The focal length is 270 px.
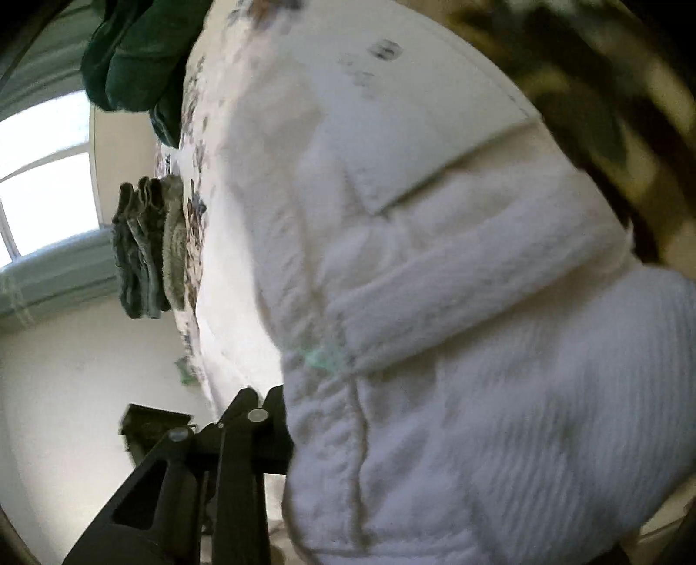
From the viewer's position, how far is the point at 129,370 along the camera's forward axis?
162.6cm

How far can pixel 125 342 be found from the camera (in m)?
1.730

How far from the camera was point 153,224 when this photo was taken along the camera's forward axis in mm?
508

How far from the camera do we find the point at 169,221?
50.2 centimetres

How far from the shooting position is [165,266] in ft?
1.789

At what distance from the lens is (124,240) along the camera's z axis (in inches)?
19.60

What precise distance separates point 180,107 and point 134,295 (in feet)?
1.778

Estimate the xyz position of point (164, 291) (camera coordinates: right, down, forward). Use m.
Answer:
(-0.507, -0.010, 0.603)

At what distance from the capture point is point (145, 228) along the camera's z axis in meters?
0.493

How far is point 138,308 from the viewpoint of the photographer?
0.613 meters

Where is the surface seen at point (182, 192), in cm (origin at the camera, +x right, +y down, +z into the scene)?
(-38.4, -23.8, 49.0)

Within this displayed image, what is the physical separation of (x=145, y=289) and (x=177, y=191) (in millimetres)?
294

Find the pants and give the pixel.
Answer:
[479, 304]

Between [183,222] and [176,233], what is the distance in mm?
31

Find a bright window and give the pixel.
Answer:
[44,174]

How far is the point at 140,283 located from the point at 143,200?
0.233 m
